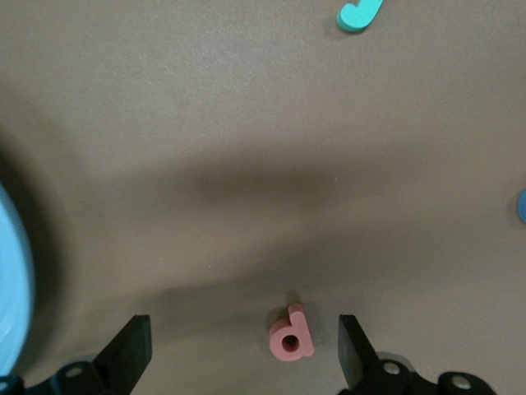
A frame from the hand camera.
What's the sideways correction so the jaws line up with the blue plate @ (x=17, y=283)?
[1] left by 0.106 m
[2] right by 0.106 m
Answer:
1
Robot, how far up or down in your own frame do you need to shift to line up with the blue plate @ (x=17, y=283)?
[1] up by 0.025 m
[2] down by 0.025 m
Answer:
1
